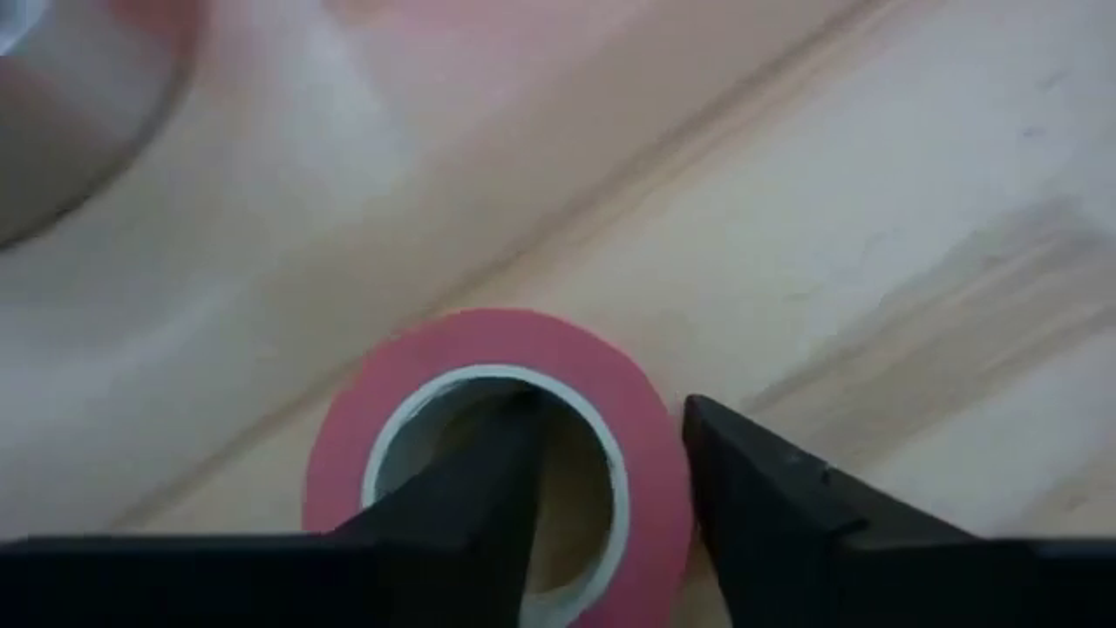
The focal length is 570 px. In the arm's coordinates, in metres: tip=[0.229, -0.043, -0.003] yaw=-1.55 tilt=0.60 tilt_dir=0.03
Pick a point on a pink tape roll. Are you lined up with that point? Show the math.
Pink tape roll: at (497, 339)
Where the gripper would land if lowered straight down: (614, 418)
Error right in the picture ≈ -0.021 m
Error up in the picture ≈ 0.011 m
Picture right, in the arm's axes = (cos(yaw), sin(yaw)) = (cos(-1.55), sin(-1.55)) = (0.021, -1.000)
Picture up, in the arm's axes = (-sin(yaw), cos(yaw)) = (1.000, 0.021)
Move = error right * picture right + error up * picture up = -0.021 * (0.021, -1.000) + 0.011 * (1.000, 0.021) = (0.011, 0.021) m
New position = tip + move = (0.229, -0.043) + (0.011, 0.021) = (0.240, -0.022) m
Length of the move = sqrt(0.011^2 + 0.021^2) = 0.024 m
Lined up (within 0.02 m)? 0.024 >= 0.02, so no
